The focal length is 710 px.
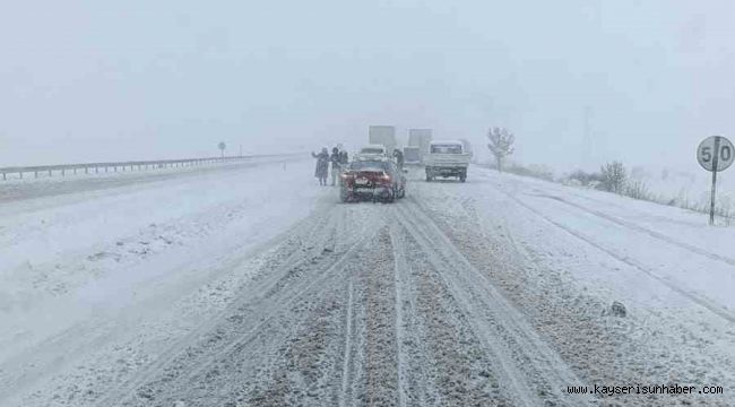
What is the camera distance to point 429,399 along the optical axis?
5602 mm

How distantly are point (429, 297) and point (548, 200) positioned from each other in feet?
59.2

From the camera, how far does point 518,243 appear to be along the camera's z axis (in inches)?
587

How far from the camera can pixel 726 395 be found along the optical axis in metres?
5.66

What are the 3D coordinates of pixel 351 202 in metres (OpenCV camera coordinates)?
(-0.59, -0.02, 25.62)

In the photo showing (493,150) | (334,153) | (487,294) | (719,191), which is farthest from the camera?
(493,150)

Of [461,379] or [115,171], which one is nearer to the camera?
[461,379]

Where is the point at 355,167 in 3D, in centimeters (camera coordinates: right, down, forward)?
(-44, -133, 2634)

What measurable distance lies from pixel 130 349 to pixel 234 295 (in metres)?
2.67

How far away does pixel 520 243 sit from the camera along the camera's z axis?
14906mm

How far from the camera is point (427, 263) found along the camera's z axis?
12.2 metres

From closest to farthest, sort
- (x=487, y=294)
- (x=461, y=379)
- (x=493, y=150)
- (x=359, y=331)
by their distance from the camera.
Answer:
(x=461, y=379), (x=359, y=331), (x=487, y=294), (x=493, y=150)

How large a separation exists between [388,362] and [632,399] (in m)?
2.14

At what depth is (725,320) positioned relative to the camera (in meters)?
8.09

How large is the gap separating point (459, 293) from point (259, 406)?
4.74 m

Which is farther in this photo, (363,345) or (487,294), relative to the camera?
(487,294)

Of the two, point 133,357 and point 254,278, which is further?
point 254,278

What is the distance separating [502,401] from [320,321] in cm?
305

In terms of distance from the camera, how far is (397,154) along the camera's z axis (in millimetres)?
38656

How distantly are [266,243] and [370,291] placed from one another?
571cm

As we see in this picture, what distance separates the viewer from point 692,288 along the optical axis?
394 inches

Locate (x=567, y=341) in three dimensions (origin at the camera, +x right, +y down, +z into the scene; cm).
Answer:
(205, 142, 725)

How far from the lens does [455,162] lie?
1587 inches
